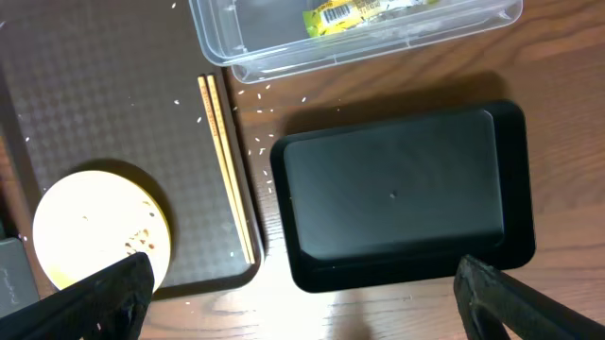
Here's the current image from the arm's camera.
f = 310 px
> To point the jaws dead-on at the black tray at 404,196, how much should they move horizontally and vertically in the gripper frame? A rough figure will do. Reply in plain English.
The gripper should go 5 inches right and 4 inches down.
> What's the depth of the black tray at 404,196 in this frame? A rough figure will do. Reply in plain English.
About 15 inches.
